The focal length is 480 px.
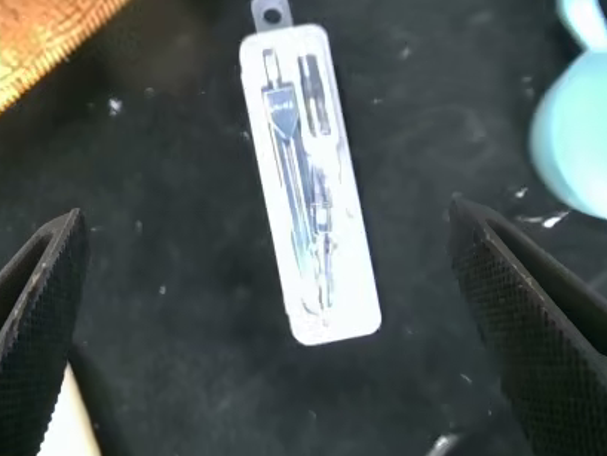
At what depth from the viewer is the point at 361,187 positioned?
0.210m

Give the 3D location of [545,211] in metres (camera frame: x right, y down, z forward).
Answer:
(0.102, -0.007, 0.224)

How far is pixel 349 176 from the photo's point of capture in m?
0.204

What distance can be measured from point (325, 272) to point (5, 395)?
14.5cm

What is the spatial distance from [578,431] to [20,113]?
0.207 metres

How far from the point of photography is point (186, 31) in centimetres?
19.8

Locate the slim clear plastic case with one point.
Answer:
(309, 186)

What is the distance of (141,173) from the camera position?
194mm

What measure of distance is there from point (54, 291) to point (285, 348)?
4.95 inches

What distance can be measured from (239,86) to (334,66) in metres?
0.042

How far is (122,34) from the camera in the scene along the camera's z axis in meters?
0.193

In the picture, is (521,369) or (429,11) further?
(429,11)

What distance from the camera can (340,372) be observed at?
20.6cm

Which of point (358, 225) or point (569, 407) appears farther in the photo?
point (358, 225)

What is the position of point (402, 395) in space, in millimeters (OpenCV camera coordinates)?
(41, 71, 211)

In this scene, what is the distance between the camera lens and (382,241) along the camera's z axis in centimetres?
21.1

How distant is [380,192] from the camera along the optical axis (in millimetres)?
211

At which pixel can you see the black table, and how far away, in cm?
(177,312), 19.5 cm

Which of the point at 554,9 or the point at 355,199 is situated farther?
the point at 554,9
